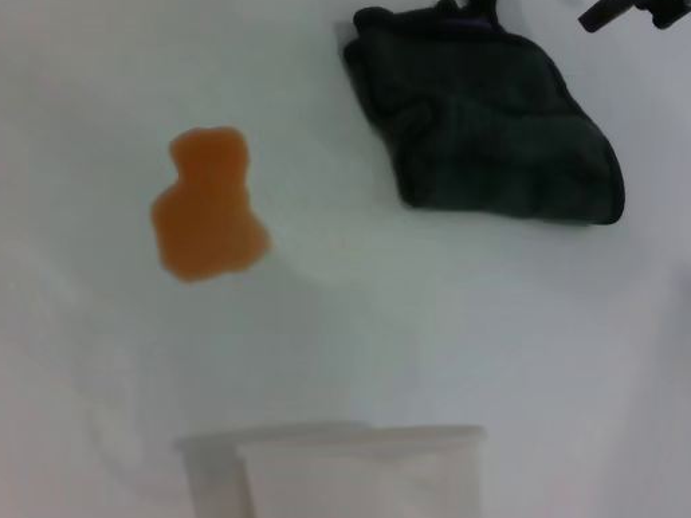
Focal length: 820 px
Cropping away the half of the image with the stains, which half would be kept, right or left?
right
Which way should I push the rag to get it farther from the stains: left or right, from the camera's view?
right
With the camera turning leftward, would whatever is at the centre of the current view leave the shot earlier or later than the rag?
later
